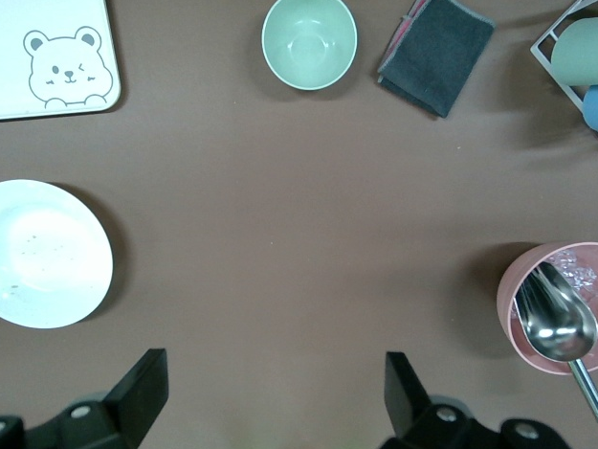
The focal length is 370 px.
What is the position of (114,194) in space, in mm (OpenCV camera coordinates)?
(-276, -44, 554)

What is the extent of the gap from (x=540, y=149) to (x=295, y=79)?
380mm

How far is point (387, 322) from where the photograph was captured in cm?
60.2

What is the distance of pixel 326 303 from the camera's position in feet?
1.95

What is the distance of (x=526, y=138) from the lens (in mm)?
544

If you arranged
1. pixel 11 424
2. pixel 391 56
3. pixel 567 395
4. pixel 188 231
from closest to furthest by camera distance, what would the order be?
pixel 11 424, pixel 391 56, pixel 188 231, pixel 567 395

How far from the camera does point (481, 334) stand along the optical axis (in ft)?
2.00

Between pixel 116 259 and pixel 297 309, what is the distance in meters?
0.29

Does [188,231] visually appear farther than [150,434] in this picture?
No

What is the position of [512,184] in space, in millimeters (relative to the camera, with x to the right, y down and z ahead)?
(326, -61, 558)

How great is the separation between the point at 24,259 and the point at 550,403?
2.968 feet

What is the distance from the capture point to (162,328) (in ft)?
1.97

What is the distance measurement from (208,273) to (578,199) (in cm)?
58.8

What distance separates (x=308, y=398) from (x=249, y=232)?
30.7 centimetres

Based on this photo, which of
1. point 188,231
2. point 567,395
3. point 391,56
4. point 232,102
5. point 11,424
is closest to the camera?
point 11,424

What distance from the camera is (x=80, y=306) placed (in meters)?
0.56

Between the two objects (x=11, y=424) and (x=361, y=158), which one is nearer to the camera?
(x=11, y=424)

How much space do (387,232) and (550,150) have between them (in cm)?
27.3

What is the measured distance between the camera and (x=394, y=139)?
542 mm

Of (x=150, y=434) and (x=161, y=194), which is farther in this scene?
(x=150, y=434)

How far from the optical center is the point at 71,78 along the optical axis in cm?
51.4

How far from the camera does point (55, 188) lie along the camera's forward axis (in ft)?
1.70

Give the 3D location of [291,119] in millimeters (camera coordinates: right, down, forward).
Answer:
(-11, -152, 534)
